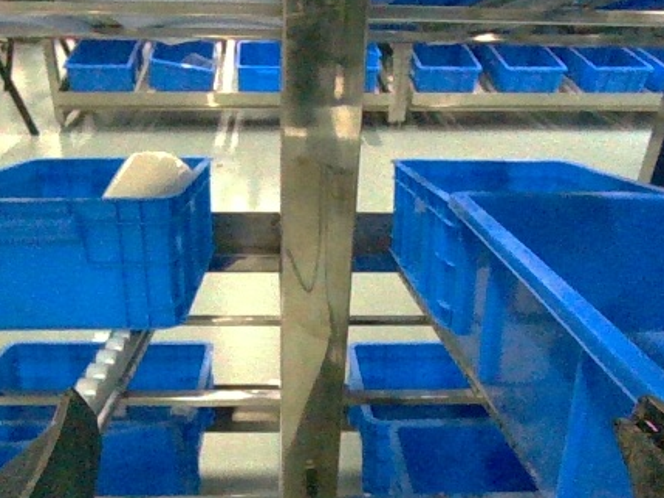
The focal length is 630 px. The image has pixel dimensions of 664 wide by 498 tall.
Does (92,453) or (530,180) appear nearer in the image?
(92,453)

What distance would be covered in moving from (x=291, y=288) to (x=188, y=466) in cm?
89.7

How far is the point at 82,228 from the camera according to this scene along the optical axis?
70.4 centimetres

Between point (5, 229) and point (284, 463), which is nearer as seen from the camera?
point (284, 463)

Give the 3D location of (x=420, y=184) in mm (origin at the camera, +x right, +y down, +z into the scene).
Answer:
(124, -90, 898)

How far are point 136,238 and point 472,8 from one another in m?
0.434

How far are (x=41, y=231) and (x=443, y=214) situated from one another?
471 mm

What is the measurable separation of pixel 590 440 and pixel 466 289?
321mm

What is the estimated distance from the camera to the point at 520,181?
114.9 cm

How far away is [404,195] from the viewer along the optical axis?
101.4 cm

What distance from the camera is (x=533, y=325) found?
0.481 metres

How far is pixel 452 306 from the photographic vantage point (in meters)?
0.738

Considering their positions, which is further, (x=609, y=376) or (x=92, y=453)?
(x=609, y=376)

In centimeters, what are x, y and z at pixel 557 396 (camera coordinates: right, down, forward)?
(15.5, 10.2, 42.9)

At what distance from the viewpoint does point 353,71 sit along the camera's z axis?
29.4 cm

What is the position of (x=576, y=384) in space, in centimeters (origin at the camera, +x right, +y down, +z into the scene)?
(15.2, 8.5, 39.0)

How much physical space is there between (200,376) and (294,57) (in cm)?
113.9

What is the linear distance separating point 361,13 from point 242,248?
0.898 meters

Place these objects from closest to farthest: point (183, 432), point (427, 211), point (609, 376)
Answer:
point (609, 376), point (427, 211), point (183, 432)

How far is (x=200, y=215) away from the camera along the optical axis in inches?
37.51

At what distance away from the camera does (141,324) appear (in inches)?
29.63

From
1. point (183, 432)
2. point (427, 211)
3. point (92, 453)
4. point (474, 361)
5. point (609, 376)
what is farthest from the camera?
point (183, 432)

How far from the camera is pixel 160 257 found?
2.400ft
